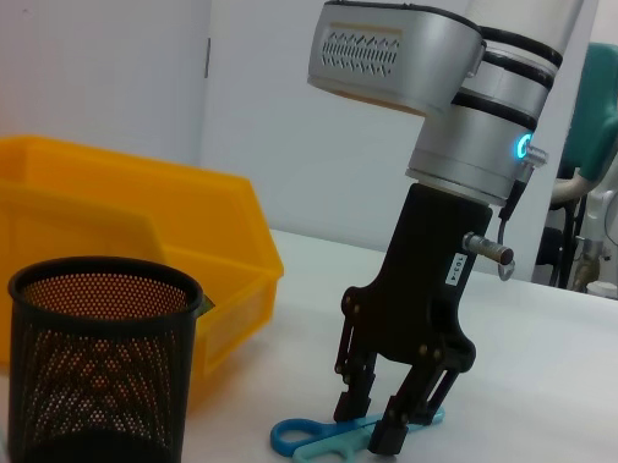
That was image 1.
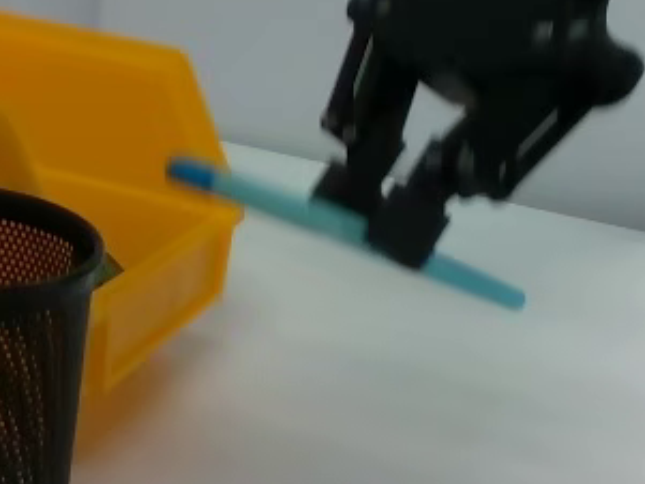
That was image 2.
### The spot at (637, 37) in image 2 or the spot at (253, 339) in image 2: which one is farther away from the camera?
Farther: the spot at (637, 37) in image 2

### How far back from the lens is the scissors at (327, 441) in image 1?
Maybe 0.418 m.

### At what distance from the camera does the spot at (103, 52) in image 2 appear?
0.521 m or so.

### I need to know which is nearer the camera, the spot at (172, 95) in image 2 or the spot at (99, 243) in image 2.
It's the spot at (99, 243) in image 2.

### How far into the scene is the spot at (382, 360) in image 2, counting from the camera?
Roughly 0.559 m from the viewpoint.

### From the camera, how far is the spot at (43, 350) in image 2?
Roughly 0.318 m.

